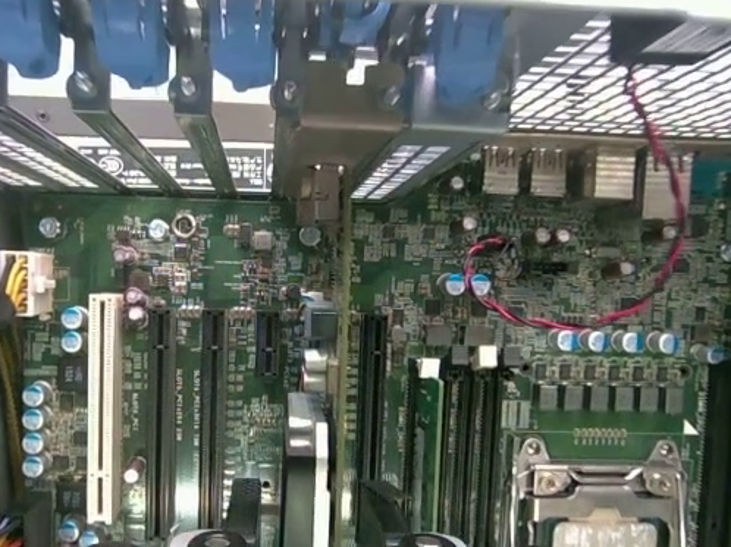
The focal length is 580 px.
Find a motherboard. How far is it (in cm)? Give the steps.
Location: (201, 310)
Edge pixels: (25, 440), (707, 376)
Span in pixels = sqrt((707 - 25)**2 + (440 - 376)**2) = 685 px
Actual span ~ 27.2 cm
Distance = focal length * actual span / span in pixels = 580 * 27.2 / 685 = 23.0 cm
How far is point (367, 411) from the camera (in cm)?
22.8
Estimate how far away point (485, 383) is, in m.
0.225
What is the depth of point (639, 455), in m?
0.234
